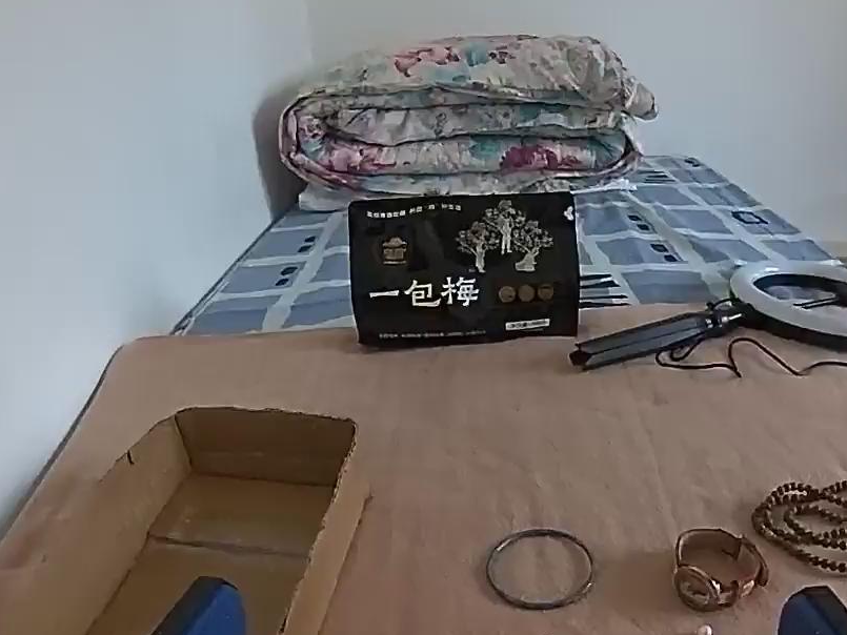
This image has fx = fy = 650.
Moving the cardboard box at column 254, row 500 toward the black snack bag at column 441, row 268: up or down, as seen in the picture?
Up.
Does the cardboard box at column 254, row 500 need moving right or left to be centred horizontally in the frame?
Right.
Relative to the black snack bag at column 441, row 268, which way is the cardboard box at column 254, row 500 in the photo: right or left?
Left.
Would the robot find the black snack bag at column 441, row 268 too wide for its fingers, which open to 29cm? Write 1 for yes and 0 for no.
0
